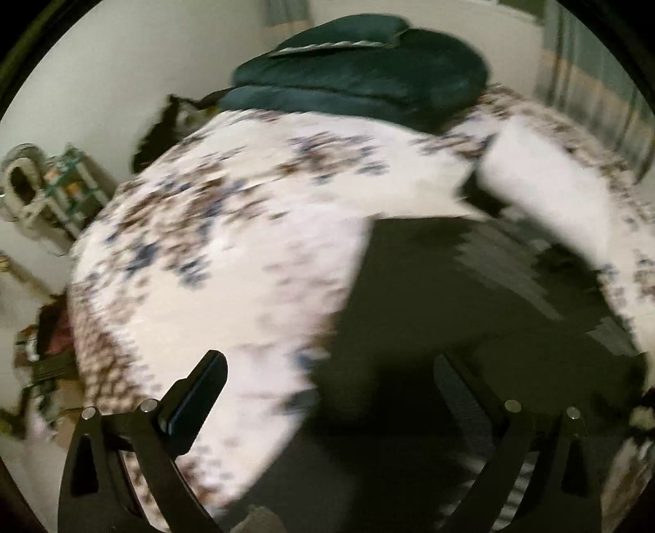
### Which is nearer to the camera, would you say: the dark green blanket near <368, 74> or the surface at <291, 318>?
the surface at <291, 318>

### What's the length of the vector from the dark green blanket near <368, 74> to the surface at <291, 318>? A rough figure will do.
58 centimeters

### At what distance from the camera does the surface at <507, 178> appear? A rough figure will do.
28 centimeters

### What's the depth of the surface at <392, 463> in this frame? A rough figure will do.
18 centimeters

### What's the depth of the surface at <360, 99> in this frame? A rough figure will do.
50 centimeters

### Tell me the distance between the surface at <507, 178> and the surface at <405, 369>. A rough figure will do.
30 centimeters

